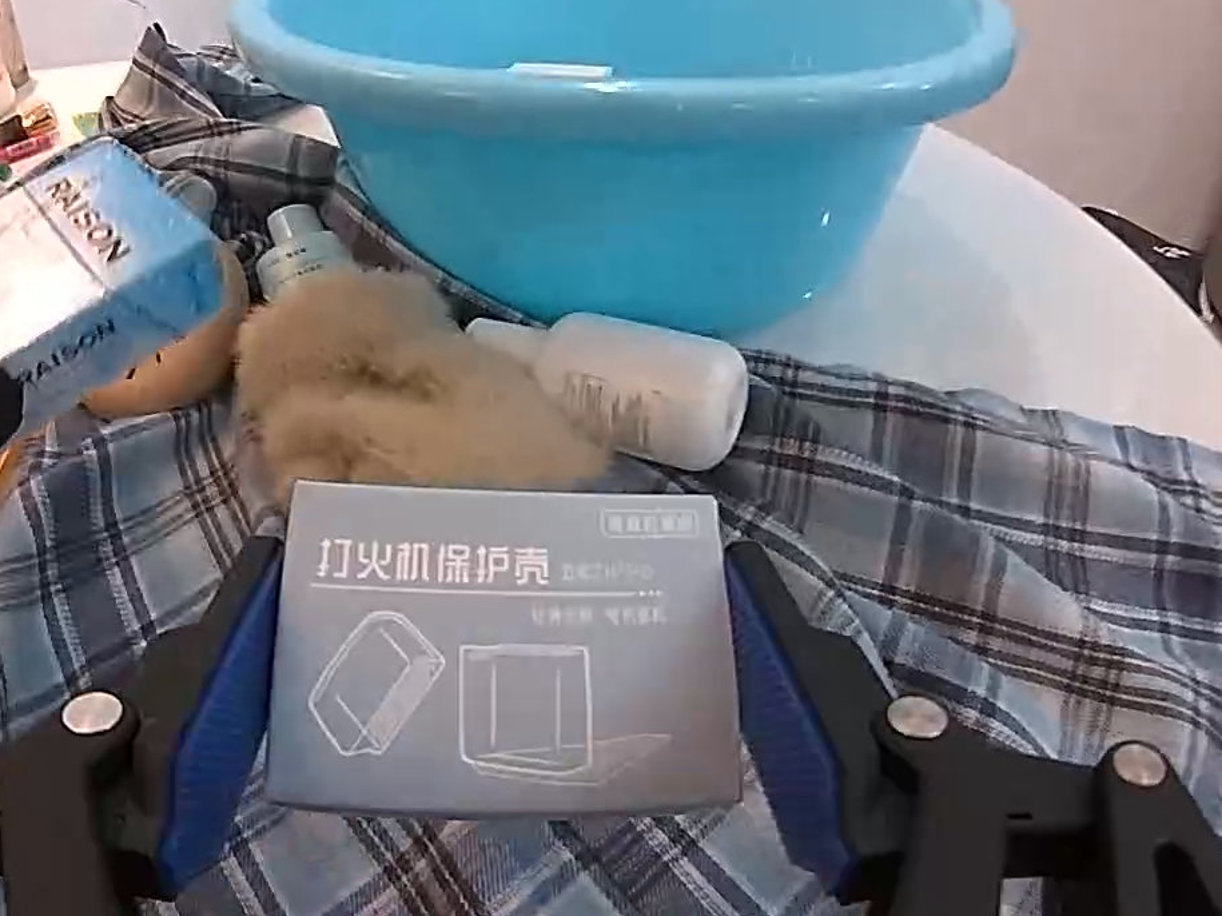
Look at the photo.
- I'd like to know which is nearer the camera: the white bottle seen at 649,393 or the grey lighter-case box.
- the grey lighter-case box
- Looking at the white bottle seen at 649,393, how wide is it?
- approx. 3.4 cm
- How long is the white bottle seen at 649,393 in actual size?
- approx. 6.8 cm
